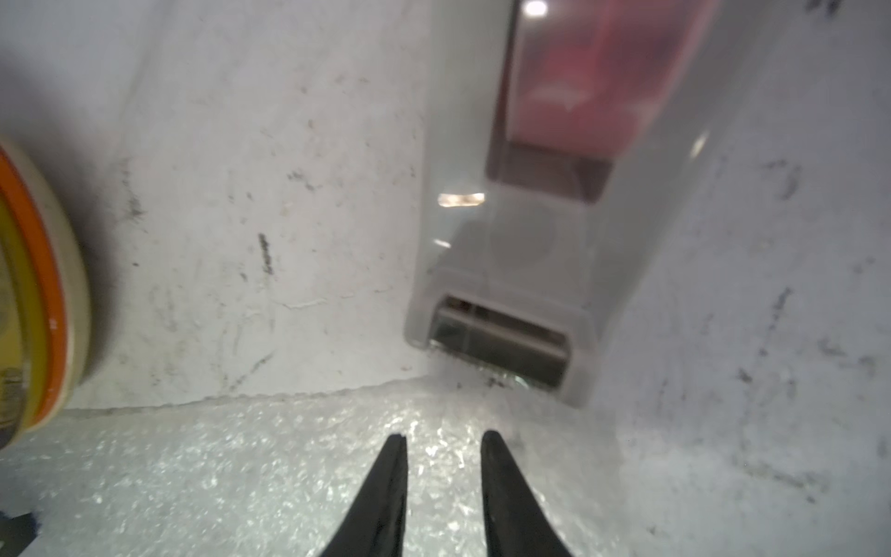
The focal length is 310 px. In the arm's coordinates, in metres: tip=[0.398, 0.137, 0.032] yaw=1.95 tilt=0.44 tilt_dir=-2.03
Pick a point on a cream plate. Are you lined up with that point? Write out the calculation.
Cream plate: at (77, 290)
Going straight down, the gripper lands at: (457, 419)
Error right in the image ≈ -0.172 m
Error up in the image ≈ 0.036 m
Image right, in the arm's axes = (cos(yaw), sin(yaw)) = (cos(1.95), sin(1.95)) = (-0.370, 0.929)
Image up, in the arm's axes = (-sin(yaw), cos(yaw)) = (-0.929, -0.370)
Move = error right × image right + error up × image up = -0.172 × (-0.370, 0.929) + 0.036 × (-0.929, -0.370) = (0.030, -0.173) m
Goal = tip + move = (0.398, 0.137) + (0.030, -0.173) = (0.428, -0.036) m
Distance to move = √(0.030² + (-0.173)²) = 0.176 m
Lined up (within 0.02 m)? 0.176 ≥ 0.02, so no
